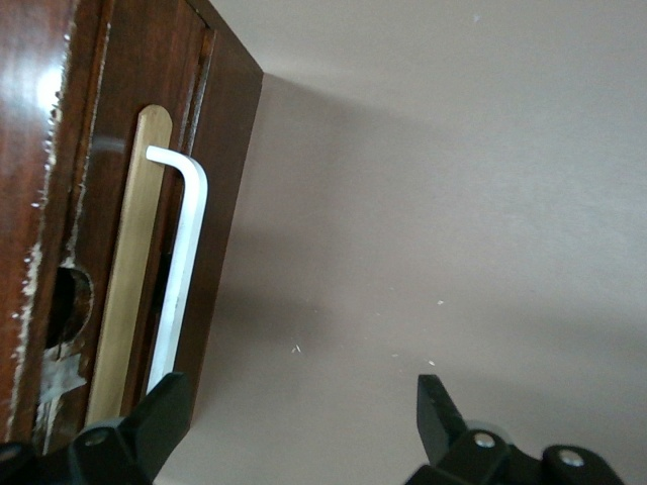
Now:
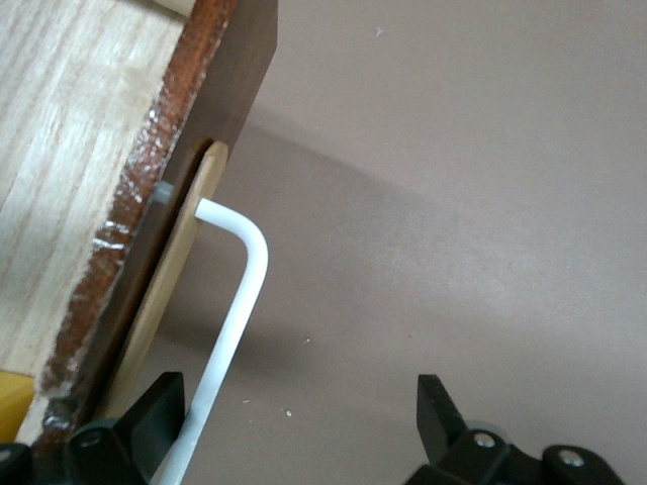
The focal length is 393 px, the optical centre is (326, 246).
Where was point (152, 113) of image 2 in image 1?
moved
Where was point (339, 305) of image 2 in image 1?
[463, 268]
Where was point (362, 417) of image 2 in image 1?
[493, 360]
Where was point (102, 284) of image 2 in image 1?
moved
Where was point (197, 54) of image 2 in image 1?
moved
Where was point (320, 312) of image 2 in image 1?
[448, 276]
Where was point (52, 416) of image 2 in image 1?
moved
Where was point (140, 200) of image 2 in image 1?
moved
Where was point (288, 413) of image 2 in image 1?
[429, 360]
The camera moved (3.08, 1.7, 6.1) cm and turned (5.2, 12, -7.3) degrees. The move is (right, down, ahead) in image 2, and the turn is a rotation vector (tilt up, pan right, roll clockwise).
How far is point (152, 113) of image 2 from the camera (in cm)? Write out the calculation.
In image 1: it moved, so can't triangulate
Estimated depth ≈ 9.6 cm
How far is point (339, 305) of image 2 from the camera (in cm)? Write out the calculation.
In image 1: (463, 268)
Lens distortion: small
Without the rotation = (463, 268) rotated by (-5.2, -12, 7.3) degrees = (371, 314)
Disparity in x = 371 − 339 = 32 px
Pixels from centre = 371 − 326 = 45 px
Depth = (focal length × move right − pixels from centre × move ahead) / disparity = (393 × 3.08 − 45 × 6.1) / 32 = (1210.44 − 274.5) / 32 = 935.94 / 32 = 29.2 cm
